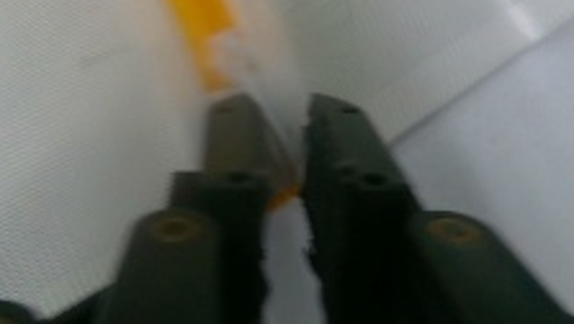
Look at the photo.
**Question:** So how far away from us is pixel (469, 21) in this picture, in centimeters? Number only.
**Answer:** 15.1

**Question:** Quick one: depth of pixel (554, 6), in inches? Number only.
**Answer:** 5.9

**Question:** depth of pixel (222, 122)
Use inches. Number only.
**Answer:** 3.9

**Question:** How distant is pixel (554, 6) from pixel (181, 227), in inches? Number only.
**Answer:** 4.9

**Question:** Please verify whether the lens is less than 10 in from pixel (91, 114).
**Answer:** yep

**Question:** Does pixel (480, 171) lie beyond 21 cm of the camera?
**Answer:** nope

